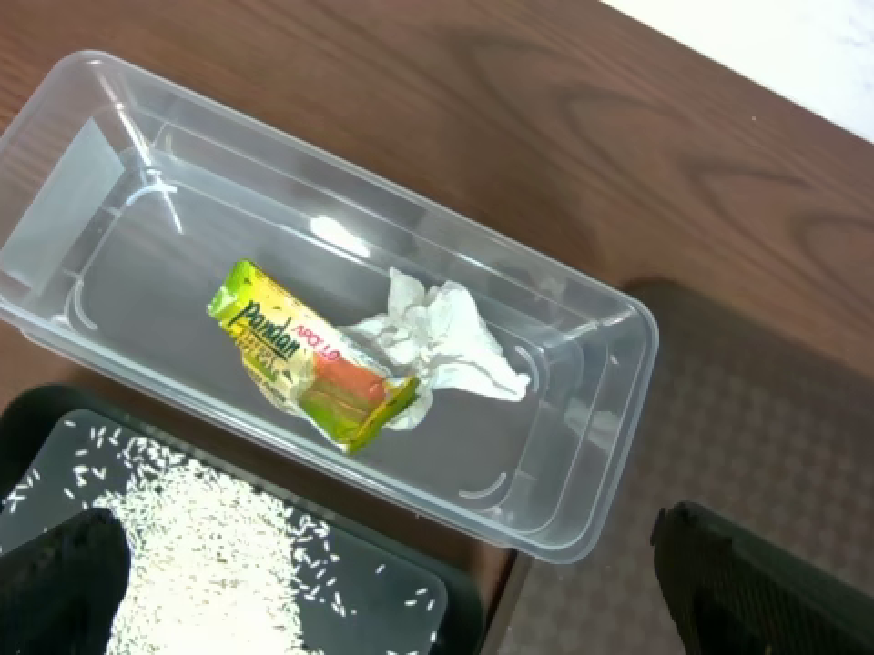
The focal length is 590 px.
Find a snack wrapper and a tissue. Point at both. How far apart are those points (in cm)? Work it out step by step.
Snack wrapper: pixel (319, 379), depth ≈ 33.5 cm
Tissue: pixel (432, 337), depth ≈ 33.9 cm
Offset in the image plane ≈ 6.8 cm
Depth offset = 33.9 − 33.5 = 0.4 cm
Total distance = √(offset in the image plane² + depth offset²) = √(6.8² + 0.4²) = 6.8 cm
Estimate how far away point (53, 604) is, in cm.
7.6
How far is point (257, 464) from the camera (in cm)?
34.6
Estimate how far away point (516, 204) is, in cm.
41.5
